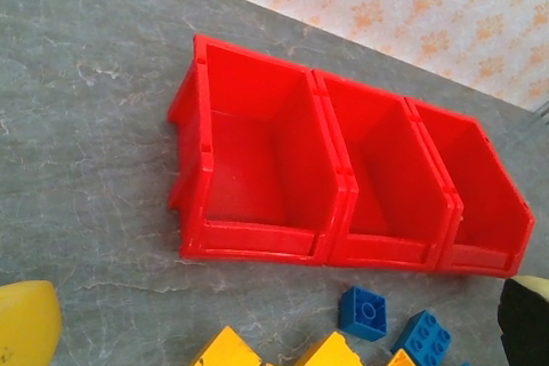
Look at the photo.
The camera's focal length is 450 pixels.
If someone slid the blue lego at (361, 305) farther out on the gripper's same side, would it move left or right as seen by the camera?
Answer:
Right.
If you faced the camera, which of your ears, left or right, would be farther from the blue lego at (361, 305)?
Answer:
Right.
